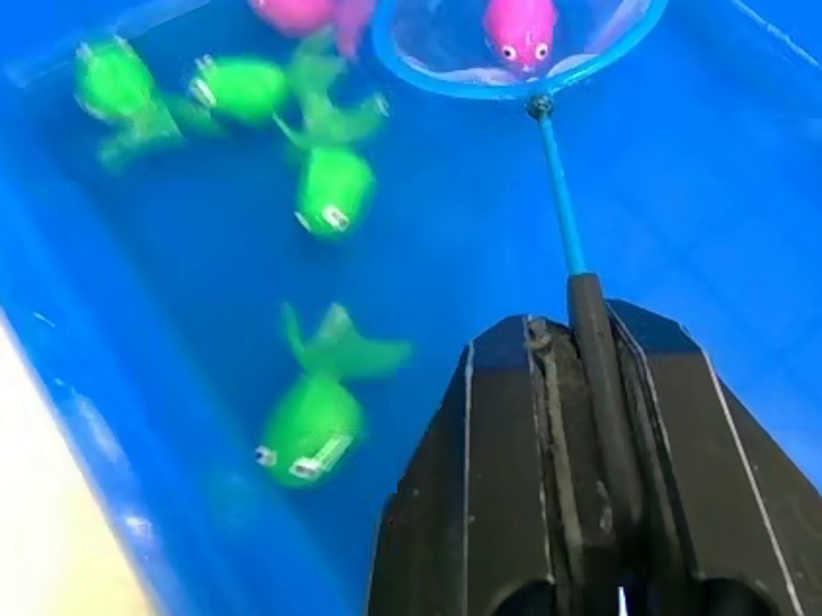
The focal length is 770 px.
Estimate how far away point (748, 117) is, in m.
0.21
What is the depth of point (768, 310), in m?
0.19
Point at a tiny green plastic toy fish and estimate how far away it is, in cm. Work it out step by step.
Position in the image: (316, 422)
Edge pixels: (268, 470), (352, 321)
Apparent size = sqrt((352 - 268)**2 + (470 - 321)**2) = 171 px
Physical size ~ 3.7 cm
Distance from the camera = focal length * physical size / apparent size = 770 * 3.7 / 171 = 16.7 cm
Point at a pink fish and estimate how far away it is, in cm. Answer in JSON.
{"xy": [519, 20], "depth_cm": 17.8}
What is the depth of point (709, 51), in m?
0.22
